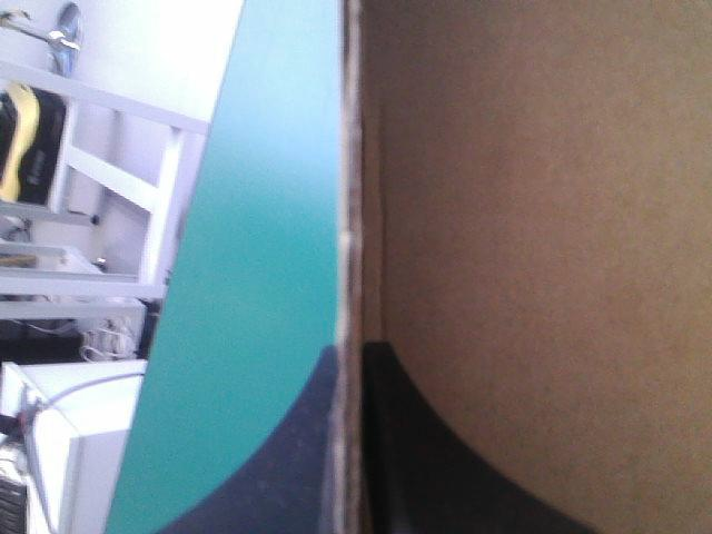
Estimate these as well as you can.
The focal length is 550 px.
Give me the range from the camera to the spot at pixel 425,453. Roughly is fine.
=> 8 centimetres
Estimate how far from the lens the spot at pixel 248,502 is. Roughly is fine.
=> 6 centimetres
For the spot at pixel 382,424 and the spot at pixel 32,486, which is farther from the camera?
=> the spot at pixel 32,486
I need to know: is the spot at pixel 422,445 over 18 centimetres from the camera? (yes/no)
=> no
how far apart the spot at pixel 231,494 and the spot at pixel 96,477
Roughly is fine.
=> 73 centimetres
between the spot at pixel 96,477 and the spot at pixel 231,494 which is further from camera
=> the spot at pixel 96,477
Quick check: how far is the spot at pixel 425,453 from the spot at pixel 32,486? Roughly is fine.
=> 80 centimetres
